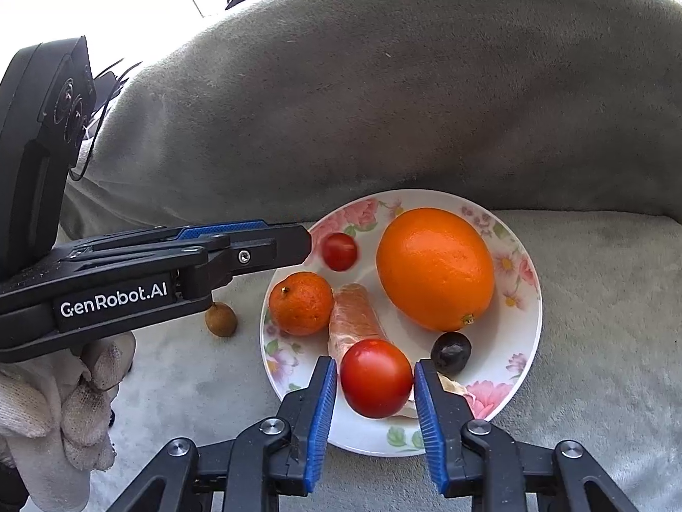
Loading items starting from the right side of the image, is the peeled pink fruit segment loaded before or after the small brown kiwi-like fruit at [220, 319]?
Before

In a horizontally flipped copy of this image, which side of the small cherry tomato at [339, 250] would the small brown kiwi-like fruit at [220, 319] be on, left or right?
Right

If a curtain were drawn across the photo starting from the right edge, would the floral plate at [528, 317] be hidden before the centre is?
Yes

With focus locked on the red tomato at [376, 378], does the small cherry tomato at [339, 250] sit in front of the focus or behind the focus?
Behind the focus

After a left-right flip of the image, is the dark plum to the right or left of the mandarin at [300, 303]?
Left

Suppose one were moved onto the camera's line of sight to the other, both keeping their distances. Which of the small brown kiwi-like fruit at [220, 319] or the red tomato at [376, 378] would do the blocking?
The red tomato

